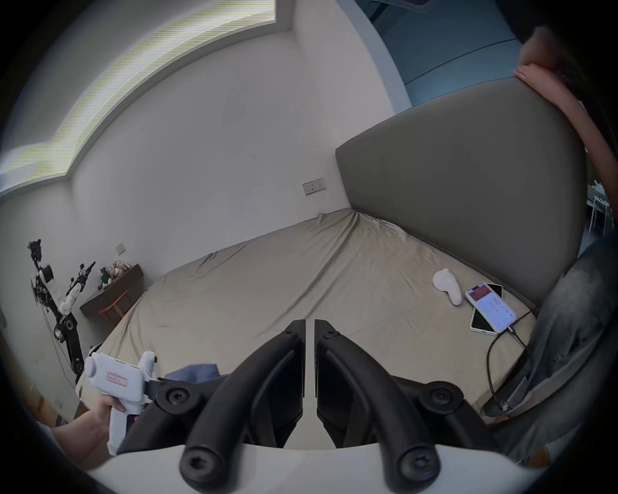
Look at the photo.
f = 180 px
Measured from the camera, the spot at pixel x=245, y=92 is 1069 mm away.
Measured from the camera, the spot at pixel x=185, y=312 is 712 mm away.
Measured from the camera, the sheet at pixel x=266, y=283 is 749 mm away.
